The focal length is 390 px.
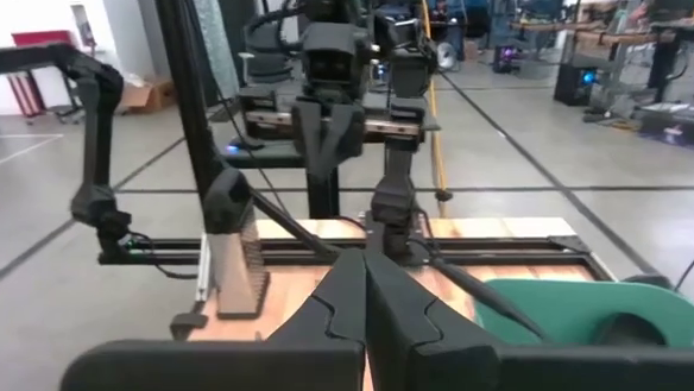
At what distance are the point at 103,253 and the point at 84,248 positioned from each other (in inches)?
76.73

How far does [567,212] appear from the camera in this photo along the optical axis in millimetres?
2691

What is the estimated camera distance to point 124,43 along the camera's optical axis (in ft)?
17.511

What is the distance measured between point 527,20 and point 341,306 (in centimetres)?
731.7

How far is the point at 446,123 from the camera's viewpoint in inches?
184.34

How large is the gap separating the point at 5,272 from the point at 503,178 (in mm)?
3526

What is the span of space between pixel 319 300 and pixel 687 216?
11.033 feet

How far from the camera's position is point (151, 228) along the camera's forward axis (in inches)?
100.63

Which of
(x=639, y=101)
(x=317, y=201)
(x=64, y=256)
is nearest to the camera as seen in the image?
(x=317, y=201)

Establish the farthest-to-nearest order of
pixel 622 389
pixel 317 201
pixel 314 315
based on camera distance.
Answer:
pixel 317 201
pixel 314 315
pixel 622 389

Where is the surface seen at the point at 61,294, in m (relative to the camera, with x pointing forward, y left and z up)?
(1.976, 1.537, -0.530)

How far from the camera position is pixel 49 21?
194.48 inches

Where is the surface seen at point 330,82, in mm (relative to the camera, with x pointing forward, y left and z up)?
(375, 16, 110)

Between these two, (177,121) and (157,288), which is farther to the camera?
(177,121)

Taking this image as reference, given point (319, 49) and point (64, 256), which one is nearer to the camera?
point (319, 49)

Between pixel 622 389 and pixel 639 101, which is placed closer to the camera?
pixel 622 389

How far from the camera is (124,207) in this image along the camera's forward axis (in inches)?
112.57

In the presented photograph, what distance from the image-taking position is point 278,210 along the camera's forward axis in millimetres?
748

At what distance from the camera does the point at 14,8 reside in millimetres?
4750

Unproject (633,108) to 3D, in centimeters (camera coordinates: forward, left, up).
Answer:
(435.2, -316.4, 95.8)

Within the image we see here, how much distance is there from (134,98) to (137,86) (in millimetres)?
193

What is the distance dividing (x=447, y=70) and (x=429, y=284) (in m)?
7.162

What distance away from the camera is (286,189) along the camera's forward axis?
10.046 feet
